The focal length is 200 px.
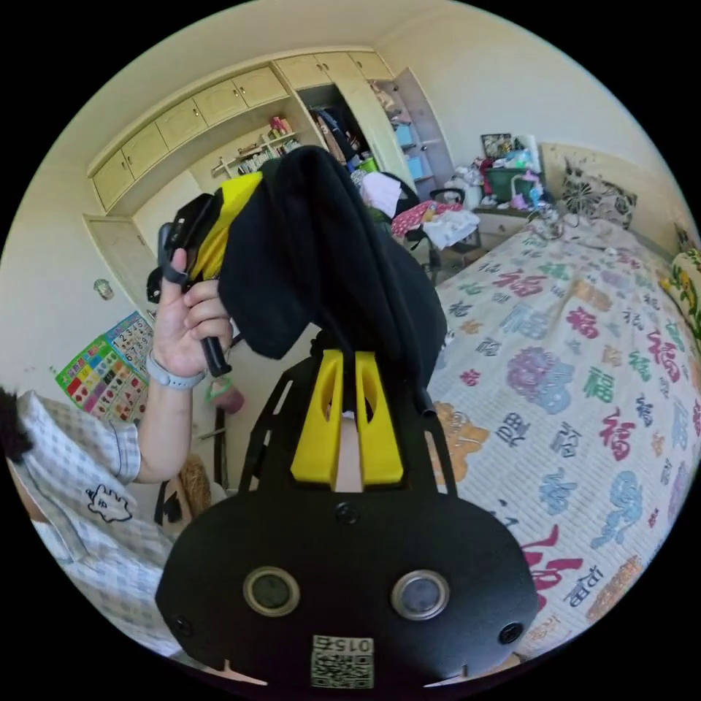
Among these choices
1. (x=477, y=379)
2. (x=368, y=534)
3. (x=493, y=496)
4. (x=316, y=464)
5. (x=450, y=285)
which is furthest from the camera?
(x=450, y=285)

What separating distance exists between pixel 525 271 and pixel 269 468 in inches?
42.86

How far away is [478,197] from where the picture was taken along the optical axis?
1380 millimetres

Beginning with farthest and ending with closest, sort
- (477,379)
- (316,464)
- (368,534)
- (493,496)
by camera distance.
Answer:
(477,379) → (493,496) → (316,464) → (368,534)

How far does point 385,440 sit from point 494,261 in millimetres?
1149

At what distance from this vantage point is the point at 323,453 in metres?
0.065

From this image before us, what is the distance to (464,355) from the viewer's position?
1.746ft

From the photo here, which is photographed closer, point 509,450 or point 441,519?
point 441,519

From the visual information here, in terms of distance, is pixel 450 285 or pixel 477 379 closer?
pixel 477 379

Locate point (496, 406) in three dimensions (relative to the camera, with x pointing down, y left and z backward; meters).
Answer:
(0.120, -0.336, -0.398)

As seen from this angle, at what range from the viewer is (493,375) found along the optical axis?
17.76 inches

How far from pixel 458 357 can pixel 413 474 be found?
1.832ft

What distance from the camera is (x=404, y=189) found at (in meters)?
1.389

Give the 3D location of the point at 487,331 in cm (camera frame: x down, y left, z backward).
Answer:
(-7.4, -42.2, -55.3)

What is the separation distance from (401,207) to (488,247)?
88.7cm

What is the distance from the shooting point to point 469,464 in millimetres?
345

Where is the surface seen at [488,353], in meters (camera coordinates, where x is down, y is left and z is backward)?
(-0.005, -0.384, -0.502)

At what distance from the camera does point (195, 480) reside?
1.833 feet

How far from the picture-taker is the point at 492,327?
1.813ft

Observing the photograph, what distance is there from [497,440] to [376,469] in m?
0.441

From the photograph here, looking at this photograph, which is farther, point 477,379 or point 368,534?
point 477,379

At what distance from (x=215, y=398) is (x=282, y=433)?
176.3 cm

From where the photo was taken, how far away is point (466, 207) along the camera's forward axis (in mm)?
1437
